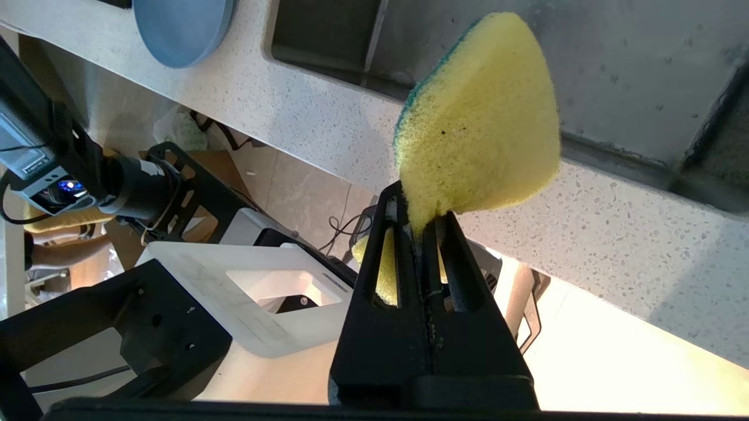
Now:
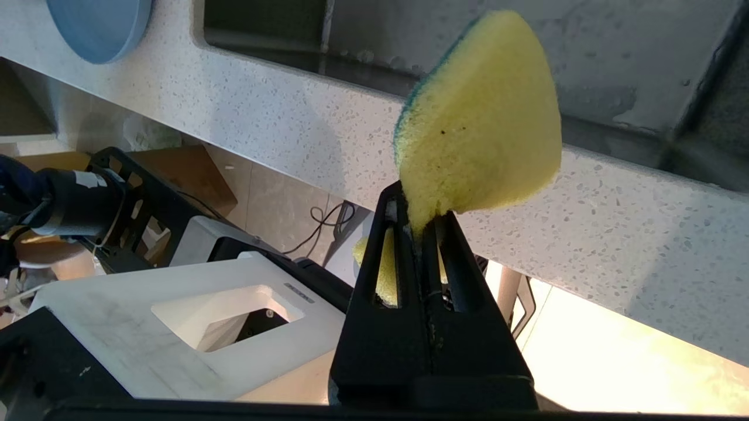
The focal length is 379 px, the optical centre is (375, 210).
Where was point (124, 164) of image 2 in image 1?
[180, 157]
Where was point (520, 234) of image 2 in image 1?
[542, 238]
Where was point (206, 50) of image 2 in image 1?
[274, 63]
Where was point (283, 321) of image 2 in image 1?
[318, 306]
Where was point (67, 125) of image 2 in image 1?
[98, 122]
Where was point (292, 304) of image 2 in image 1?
[330, 290]
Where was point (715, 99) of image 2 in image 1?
[718, 138]
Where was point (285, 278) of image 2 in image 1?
[322, 269]
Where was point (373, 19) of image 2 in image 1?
[414, 47]
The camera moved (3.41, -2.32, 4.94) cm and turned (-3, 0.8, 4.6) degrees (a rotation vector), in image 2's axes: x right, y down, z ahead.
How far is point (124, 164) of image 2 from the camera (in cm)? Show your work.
In image 1: (180, 157)
Lens distortion: small
Corrected for the turn = (180, 157) rotated by (3, -0.8, -4.6) degrees = (167, 152)
Shift in x = 167 - 124 = 43 px
Pixels from centre = 167 - 375 = -208 px
Depth = (focal length × move right - pixels from centre × move ahead) / shift = (379 × 3.41 - (-208) × 4.94) / 43 = (1292.39 - (-1027.52)) / 43 = 2319.91 / 43 = 54.0 cm
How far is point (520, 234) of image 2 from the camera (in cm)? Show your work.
In image 1: (542, 238)
Lens distortion: small
Corrected for the turn = (542, 238) rotated by (3, -0.8, -4.6) degrees = (536, 205)
Shift in y = 205 - 234 = -29 px
Pixels from centre = 205 - 210 = -5 px
Depth = (focal length × move down - pixels from centre × move ahead) / shift = (379 × (-2.32) - (-5) × 4.94) / (-29) = (-879.28 - (-24.7)) / (-29) = -854.58 / (-29) = 29.5 cm
